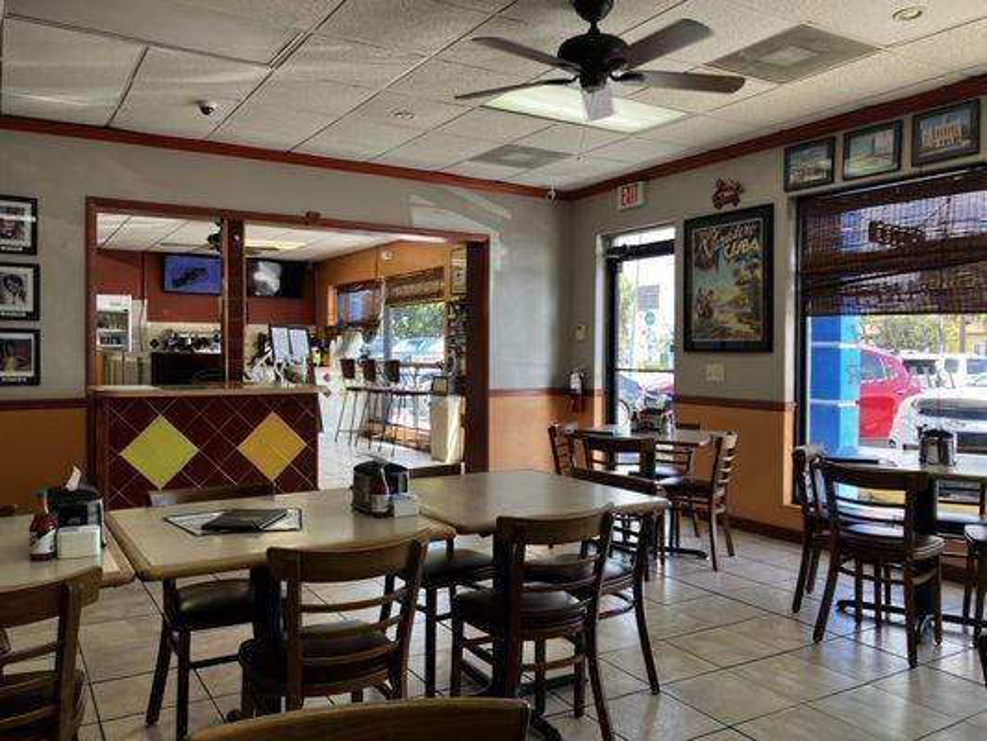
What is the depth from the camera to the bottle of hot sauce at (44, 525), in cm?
218.4
